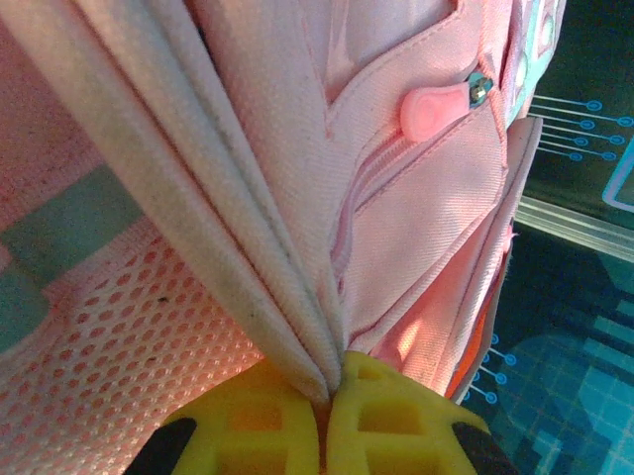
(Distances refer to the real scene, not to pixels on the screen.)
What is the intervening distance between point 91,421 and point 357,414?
49mm

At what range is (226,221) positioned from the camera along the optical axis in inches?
2.43

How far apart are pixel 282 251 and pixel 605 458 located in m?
0.746

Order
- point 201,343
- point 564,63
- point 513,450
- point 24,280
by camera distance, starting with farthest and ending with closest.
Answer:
point 513,450, point 564,63, point 201,343, point 24,280

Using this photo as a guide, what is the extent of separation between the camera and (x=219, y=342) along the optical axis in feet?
0.270

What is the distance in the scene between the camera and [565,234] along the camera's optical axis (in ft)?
2.343

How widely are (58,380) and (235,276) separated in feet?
0.119

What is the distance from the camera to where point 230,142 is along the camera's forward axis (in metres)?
0.060

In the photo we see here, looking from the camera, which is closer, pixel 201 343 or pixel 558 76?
pixel 201 343

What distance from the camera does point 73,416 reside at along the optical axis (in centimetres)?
6.9

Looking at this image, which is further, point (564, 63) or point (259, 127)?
point (564, 63)

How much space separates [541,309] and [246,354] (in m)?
0.740

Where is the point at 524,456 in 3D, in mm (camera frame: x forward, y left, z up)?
(606, -330, -350)

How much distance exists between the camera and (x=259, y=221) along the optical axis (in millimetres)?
64

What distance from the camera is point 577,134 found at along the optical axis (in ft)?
1.797

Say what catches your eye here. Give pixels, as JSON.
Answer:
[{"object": "small metal slider", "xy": [480, 87]}, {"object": "pale green band", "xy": [59, 237]}]

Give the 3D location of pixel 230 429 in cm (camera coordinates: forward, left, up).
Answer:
(6.0, 1.4, -3.0)

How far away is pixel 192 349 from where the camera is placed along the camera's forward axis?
8.0 cm
